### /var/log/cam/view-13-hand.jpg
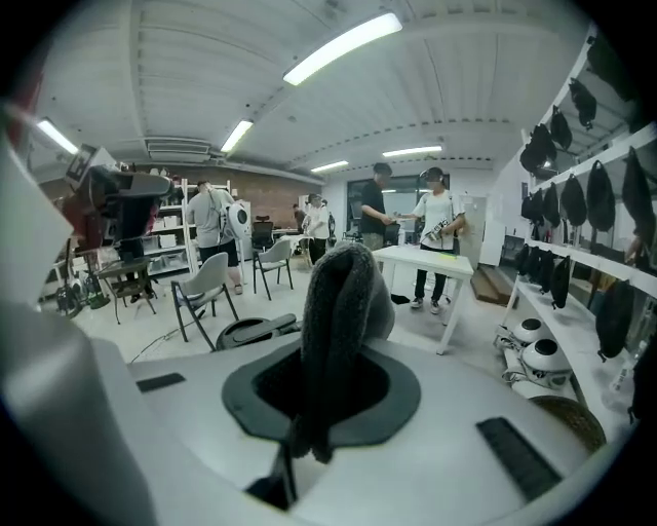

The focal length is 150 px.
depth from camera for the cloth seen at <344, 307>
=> 0.07 m
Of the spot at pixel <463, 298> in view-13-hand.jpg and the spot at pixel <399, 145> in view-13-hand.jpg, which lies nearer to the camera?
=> the spot at pixel <463, 298> in view-13-hand.jpg
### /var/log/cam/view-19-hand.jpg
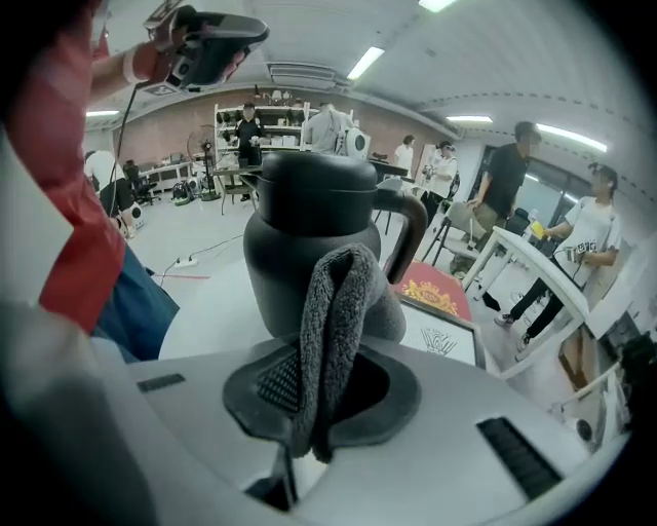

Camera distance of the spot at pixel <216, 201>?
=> 2.56 m
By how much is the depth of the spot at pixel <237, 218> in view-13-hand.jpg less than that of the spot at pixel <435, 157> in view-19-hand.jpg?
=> 1.93 m
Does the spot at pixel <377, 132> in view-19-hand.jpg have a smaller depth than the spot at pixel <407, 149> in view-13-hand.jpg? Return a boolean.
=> false
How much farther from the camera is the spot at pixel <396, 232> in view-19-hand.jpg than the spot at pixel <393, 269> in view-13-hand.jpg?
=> 0.47 m
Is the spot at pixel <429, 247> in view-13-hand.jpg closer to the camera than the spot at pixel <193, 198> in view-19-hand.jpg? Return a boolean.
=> true
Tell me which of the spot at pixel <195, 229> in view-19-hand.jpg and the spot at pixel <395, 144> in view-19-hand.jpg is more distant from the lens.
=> the spot at pixel <395, 144> in view-19-hand.jpg
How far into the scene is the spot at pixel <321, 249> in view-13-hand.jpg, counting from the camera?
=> 3.08 m
